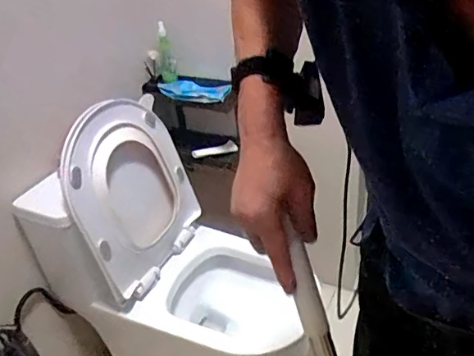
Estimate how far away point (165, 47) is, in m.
1.440
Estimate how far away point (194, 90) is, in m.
1.389
